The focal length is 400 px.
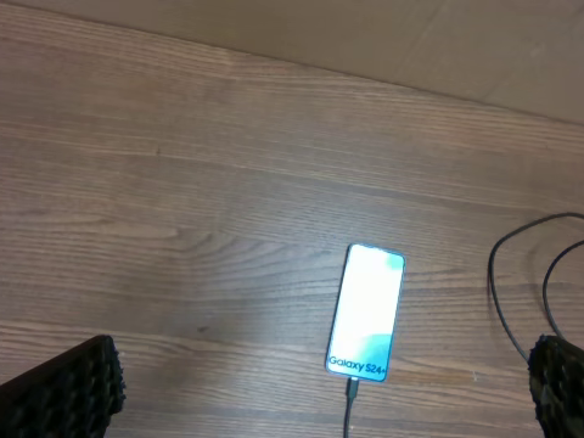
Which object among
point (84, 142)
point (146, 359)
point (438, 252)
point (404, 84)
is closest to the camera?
point (146, 359)

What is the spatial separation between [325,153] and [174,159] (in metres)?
0.192

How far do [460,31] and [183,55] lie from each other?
0.352 m

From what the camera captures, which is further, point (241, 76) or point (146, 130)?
point (241, 76)

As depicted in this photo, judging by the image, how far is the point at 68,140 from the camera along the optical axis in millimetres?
484

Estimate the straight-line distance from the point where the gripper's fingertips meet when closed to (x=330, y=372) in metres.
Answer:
0.402

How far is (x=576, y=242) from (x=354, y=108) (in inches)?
14.99

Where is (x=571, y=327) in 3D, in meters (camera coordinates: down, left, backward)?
(0.152, -0.389, -0.524)

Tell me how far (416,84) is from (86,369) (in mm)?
580

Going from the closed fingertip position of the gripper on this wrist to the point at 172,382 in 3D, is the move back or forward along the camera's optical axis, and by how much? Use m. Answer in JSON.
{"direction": "forward", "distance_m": 0.348}

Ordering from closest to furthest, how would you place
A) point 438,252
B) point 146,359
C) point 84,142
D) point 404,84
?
point 146,359, point 84,142, point 438,252, point 404,84

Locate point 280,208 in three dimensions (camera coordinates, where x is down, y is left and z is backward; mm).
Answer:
(-13, 14, -502)

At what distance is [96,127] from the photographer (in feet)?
1.615

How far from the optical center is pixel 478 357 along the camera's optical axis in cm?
49.7

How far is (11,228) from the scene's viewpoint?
1.490 feet

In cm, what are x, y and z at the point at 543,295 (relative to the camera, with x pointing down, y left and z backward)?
(10.6, -34.9, -52.6)

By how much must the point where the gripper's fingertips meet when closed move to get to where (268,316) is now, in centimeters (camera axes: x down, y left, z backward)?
(8.2, 3.2, -37.7)

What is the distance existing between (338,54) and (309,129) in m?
0.108

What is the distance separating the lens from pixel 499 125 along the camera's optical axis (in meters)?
0.579

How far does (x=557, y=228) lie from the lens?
0.555m

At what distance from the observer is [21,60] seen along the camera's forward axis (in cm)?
49.7

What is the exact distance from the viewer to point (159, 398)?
0.438 metres

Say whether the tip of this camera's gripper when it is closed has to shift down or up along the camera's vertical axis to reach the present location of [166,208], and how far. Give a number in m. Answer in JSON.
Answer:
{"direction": "up", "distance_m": 0.046}

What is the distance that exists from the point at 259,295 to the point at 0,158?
13.18 inches

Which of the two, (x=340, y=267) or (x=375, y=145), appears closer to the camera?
(x=340, y=267)

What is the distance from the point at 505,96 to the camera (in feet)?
1.851

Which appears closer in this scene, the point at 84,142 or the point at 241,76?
the point at 84,142
